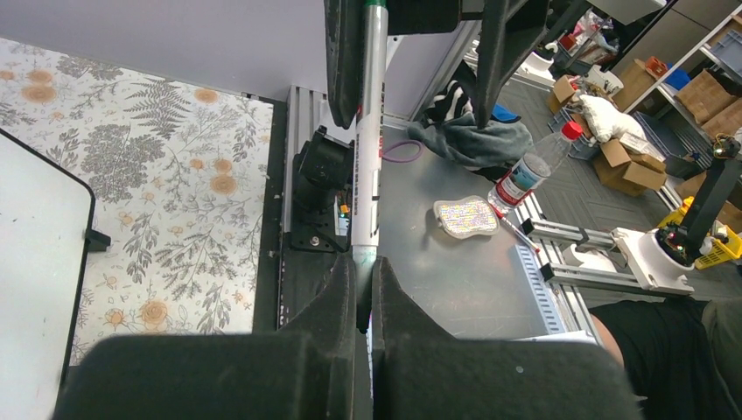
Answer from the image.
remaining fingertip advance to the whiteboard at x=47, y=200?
about 7.3 inches

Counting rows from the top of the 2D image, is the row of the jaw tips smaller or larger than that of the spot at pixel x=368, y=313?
smaller

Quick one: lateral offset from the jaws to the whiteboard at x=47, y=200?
left by 13.7 inches

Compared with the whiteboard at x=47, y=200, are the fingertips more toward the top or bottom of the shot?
bottom

